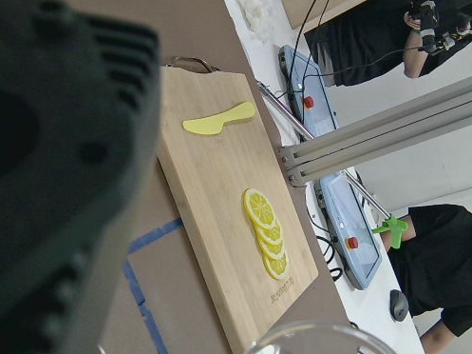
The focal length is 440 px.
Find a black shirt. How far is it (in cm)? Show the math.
Position in the image: (439, 269)
Edge pixels: (425, 206), (471, 325)
Span in pixels = √((471 - 425)² + (325 - 206)²) = 128 px
Physical span ≈ 49.7 cm
Distance = focal length · physical span / span in pixels = 440 · 49.7 / 128 = 170.8 cm
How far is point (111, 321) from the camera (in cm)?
36.2
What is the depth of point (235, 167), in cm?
56.2
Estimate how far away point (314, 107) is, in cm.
115.3
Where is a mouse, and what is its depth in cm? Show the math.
Position in the image: (398, 303)
Edge pixels: (398, 290), (398, 321)
Span in pixels = 321 - 290 = 31 px
Physical span ≈ 8.8 cm
Distance = focal length · physical span / span in pixels = 440 · 8.8 / 31 = 124.9 cm
